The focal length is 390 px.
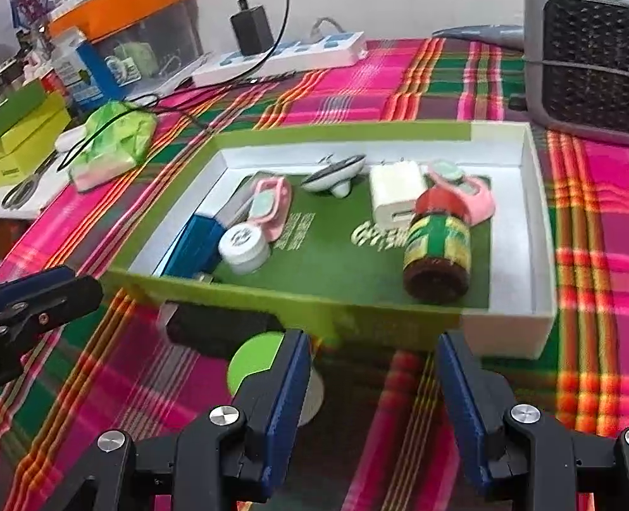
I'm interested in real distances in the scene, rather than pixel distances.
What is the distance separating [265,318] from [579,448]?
137mm

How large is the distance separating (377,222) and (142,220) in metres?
0.154

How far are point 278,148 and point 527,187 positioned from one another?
0.182m

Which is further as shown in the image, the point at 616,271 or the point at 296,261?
the point at 296,261

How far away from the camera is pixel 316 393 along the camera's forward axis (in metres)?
0.166

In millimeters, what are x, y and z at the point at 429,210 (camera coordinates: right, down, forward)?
(57, -22, 185)

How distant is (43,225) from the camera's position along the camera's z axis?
1.247 ft

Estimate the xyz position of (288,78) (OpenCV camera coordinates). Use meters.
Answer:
(-0.038, -0.221, 0.454)

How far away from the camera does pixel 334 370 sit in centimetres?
17.6

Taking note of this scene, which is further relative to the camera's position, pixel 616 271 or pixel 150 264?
pixel 150 264

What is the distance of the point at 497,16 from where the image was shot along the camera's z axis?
49.6 cm

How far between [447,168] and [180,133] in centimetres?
32.3

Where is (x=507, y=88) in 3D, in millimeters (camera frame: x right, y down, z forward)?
(183, -163, 319)

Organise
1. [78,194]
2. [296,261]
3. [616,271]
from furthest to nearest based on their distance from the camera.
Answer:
[78,194] → [296,261] → [616,271]

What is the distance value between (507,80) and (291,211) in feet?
0.873

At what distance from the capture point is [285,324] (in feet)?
0.603

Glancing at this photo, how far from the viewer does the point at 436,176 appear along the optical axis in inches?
8.67

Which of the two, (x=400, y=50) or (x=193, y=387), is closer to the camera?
(x=193, y=387)

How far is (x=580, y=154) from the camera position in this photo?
22.6 centimetres

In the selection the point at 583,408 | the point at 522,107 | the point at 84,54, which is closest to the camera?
the point at 583,408

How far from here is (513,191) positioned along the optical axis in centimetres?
21.9

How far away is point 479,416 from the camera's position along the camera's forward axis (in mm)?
74

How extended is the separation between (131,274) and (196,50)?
2.240 feet
